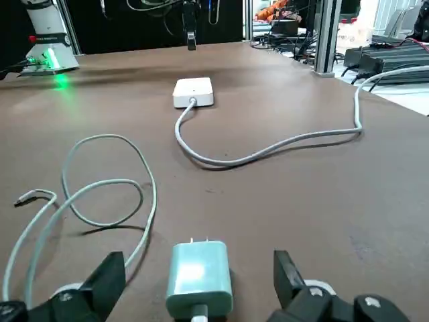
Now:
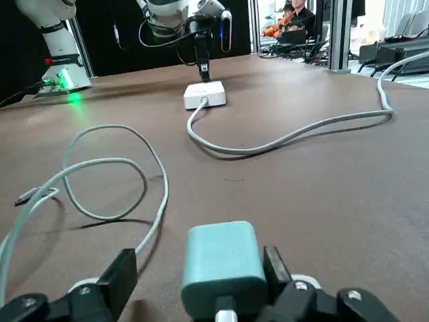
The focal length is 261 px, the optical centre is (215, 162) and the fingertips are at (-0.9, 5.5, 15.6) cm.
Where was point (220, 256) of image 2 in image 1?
[197, 272]
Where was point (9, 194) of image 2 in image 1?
[8, 195]
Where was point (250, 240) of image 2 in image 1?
[222, 258]
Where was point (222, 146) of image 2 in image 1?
[207, 157]
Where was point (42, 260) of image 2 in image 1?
[46, 265]
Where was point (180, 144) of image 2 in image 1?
[168, 148]
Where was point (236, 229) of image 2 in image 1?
[211, 248]
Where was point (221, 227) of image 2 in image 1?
[199, 245]
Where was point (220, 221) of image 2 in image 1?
[200, 236]
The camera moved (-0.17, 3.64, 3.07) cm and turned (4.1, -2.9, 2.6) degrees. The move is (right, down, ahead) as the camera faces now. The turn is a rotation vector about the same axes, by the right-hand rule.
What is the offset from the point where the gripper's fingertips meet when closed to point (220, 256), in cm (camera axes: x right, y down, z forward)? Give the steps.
Match in image 1: (197, 272)
Lens distortion: small
Without the rotation = (197, 272) rotated by (-4.1, 2.9, -2.6) degrees = (215, 295)
Parallax in y = 295 - 256 = 39 px
Pixels from centre = 295 - 162 = 133 px
Depth = (focal length · move down - pixels from centre · move ahead) / parallax = (261 · 3.64 - 133 · 3.07) / 39 = (950.04 - 408.31) / 39 = 541.73 / 39 = 13.9 cm
Right of the camera = (x - centre x) · depth / focal length = (220 - 215) · 13.9 / 261 = 0.3 cm
Down from the camera = (y - centre y) · depth / focal length = (256 - 162) · 13.9 / 261 = 5.0 cm
From the fingertips = (right, down, depth) - fingertips = (0.3, 5.0, 13.9) - (-0.9, 5.5, 15.6) = (1.2, -0.5, -1.7) cm
If I closed now, would that point be between the fingertips? yes
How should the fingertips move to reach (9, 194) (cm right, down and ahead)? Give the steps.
Match in image 1: (8, 195)
Lens distortion: small
Without the rotation = (8, 195) rotated by (-4.1, 2.9, -2.6) degrees = (28, 221)
Parallax in y = 221 - 194 = 27 px
Pixels from centre = 221 - 162 = 59 px
Depth = (focal length · move down - pixels from centre · move ahead) / parallax = (261 · 3.64 - 59 · 3.07) / 27 = (950.04 - 181.13) / 27 = 768.91 / 27 = 28.5 cm
Right of the camera ≈ -22.8 cm
Down from the camera ≈ 3.5 cm
From the fingertips = (right, down, depth) - fingertips = (-22.8, 3.5, 28.5) - (-0.9, 5.5, 15.6) = (-21.9, -2.0, 12.9) cm
If I closed now, would that point be between the fingertips? no
